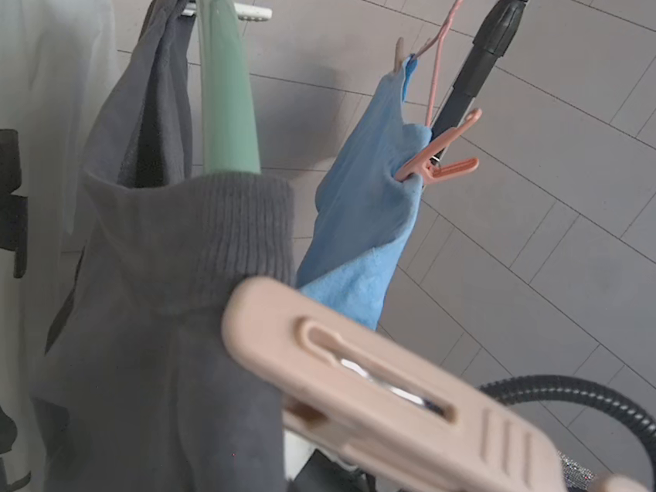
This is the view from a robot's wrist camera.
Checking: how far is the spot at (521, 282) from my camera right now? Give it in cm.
92.5 cm

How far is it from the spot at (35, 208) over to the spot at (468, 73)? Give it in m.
0.438 m

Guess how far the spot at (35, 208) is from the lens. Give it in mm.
341 mm

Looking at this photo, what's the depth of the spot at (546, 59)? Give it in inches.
34.2 in

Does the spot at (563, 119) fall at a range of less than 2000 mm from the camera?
yes

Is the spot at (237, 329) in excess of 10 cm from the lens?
no

